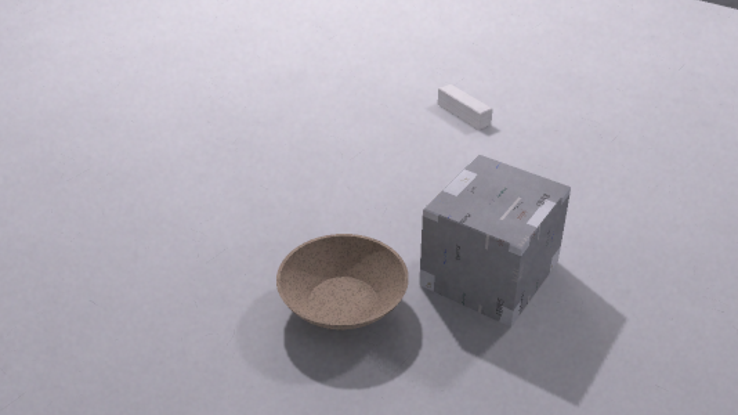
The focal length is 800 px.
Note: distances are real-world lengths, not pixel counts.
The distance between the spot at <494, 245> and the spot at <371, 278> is 4 inches.
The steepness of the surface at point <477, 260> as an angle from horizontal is 90°.
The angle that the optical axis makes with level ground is 38°.
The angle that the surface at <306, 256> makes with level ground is 55°.
